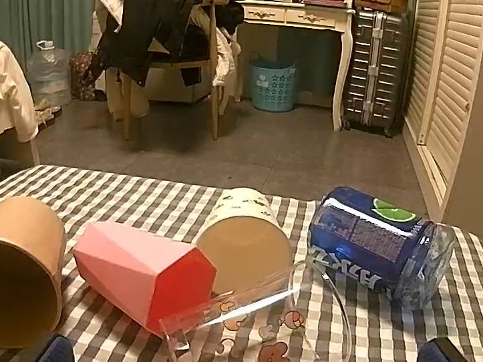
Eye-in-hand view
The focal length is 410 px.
1. Horizontal position check: is the blue bottle right or left of the brown paper cup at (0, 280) in the image?
Right.
2. From this view, does the blue bottle appear wider than 10 centimetres? (yes/no)
No.
